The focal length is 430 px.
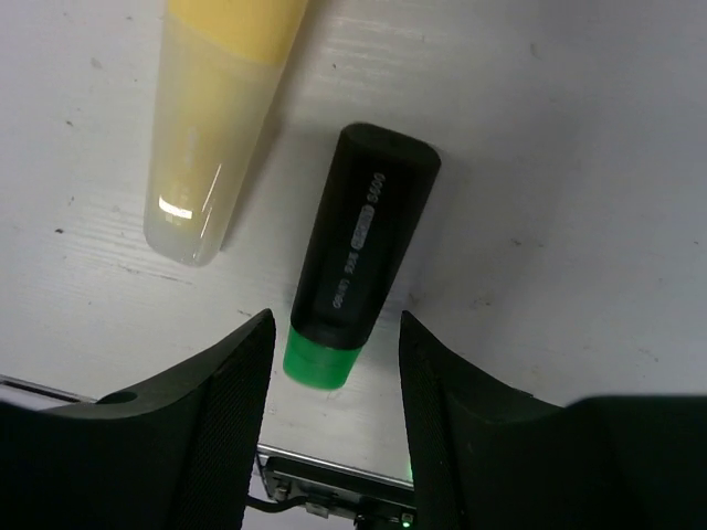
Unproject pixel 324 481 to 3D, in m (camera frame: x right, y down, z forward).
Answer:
(-0.020, 0.145, 0.296)

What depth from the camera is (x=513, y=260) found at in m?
0.121

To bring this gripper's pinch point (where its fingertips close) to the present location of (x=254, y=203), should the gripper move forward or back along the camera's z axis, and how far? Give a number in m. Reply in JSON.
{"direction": "back", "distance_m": 0.023}

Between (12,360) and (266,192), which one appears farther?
(12,360)

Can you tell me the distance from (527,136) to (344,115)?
41 mm

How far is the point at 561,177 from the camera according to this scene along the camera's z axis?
10.0 cm

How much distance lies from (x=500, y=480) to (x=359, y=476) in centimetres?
25.6

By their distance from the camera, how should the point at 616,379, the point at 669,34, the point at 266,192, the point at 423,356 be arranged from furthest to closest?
the point at 616,379 > the point at 266,192 > the point at 423,356 > the point at 669,34

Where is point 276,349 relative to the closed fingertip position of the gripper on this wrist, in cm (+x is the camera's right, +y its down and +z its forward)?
(-2.7, 1.7, 3.6)

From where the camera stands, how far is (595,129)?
0.295ft

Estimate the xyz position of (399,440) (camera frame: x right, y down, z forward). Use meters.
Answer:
(0.024, 0.089, 0.228)

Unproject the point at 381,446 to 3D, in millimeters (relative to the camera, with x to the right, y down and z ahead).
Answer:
(15, 97, 240)

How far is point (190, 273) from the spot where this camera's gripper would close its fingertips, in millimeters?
57

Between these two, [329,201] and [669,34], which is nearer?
[669,34]

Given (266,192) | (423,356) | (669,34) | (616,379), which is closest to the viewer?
(669,34)

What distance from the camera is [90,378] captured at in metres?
0.260

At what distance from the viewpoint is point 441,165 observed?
104 mm

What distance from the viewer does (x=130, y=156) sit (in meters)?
0.123

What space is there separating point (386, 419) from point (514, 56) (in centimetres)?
17.3

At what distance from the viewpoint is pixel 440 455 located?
0.077m

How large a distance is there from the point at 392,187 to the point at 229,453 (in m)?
0.069

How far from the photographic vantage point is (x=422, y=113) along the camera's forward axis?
3.77 inches

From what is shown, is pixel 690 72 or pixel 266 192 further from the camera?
pixel 266 192

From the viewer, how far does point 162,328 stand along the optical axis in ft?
0.636

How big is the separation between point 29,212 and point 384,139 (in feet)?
0.446

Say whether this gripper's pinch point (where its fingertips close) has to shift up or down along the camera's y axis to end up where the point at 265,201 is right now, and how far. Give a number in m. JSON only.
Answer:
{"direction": "up", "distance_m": 0.037}

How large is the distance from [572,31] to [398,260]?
62 mm
